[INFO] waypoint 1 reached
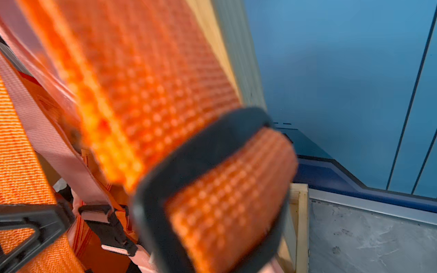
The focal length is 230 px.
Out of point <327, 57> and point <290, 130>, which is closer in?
Point <327, 57> is closer.
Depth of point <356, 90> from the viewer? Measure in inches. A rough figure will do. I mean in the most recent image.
Maybe 12 inches.
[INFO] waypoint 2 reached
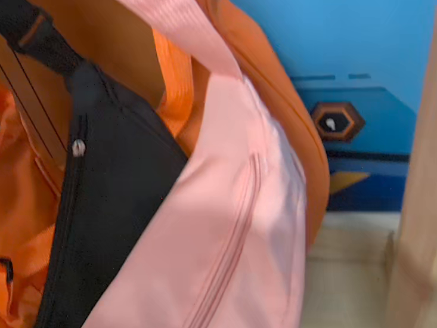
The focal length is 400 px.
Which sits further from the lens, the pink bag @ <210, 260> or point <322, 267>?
Point <322, 267> is farther.
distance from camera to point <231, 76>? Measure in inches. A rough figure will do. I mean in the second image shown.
That's 10 inches.
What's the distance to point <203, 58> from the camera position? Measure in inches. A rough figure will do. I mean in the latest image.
Approximately 9 inches.
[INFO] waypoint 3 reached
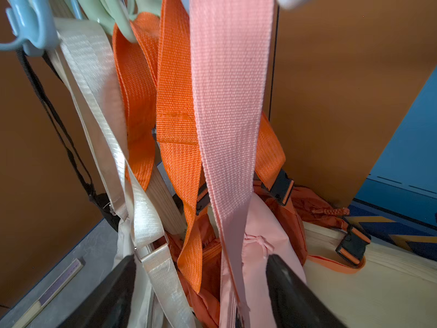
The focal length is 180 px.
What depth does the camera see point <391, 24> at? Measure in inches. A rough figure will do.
Approximately 10 inches.
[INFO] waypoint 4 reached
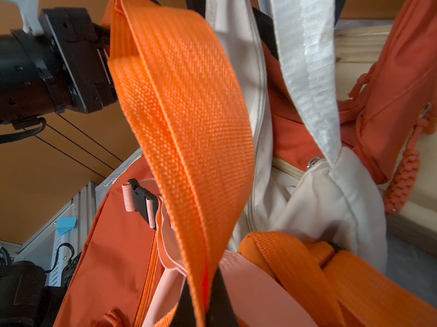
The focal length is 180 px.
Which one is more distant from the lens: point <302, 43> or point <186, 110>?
point <302, 43>
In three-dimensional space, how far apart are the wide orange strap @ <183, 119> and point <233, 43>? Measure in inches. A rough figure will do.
Looks like 5 inches.
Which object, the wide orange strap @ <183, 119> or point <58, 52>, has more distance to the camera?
Probably point <58, 52>.
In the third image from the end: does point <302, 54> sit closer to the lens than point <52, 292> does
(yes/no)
no
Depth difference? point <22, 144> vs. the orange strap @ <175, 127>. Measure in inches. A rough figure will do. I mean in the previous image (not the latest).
Depth difference is 9 inches.
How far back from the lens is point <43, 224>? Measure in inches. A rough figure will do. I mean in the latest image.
Roughly 20 inches.
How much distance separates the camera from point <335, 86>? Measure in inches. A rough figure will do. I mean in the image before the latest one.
13 inches from the camera.
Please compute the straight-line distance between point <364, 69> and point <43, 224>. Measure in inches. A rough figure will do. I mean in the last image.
Roughly 33 inches in a straight line.
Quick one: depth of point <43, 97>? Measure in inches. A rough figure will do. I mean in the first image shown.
The camera is 7 inches from point <43, 97>.
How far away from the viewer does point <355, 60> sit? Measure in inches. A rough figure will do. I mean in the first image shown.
About 11 inches from the camera.
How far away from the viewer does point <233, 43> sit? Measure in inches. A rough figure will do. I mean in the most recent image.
Somewhere near 6 inches.
